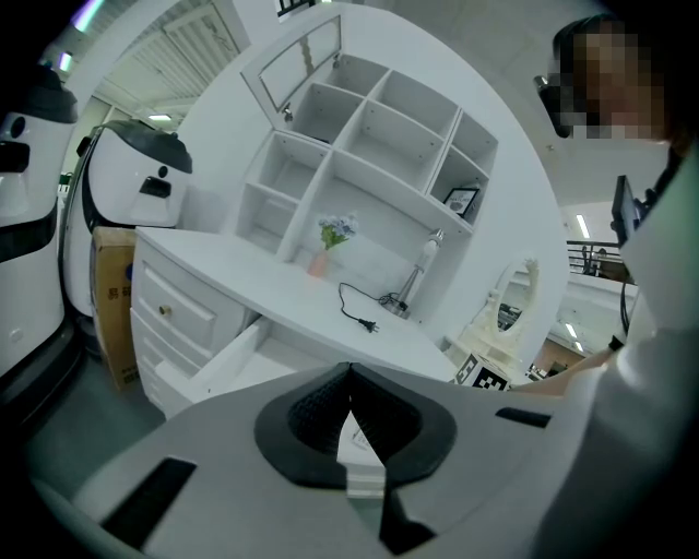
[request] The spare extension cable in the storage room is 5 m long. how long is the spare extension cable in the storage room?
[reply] The spare extension cable is 5 m long.
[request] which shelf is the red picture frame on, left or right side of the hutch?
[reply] right side, but the frame is black
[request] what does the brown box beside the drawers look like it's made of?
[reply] It looks like it's made of cardboard.
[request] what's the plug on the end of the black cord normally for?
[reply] connecting to mains power
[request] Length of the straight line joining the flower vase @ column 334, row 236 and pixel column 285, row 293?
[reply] roughly 34.7 cm
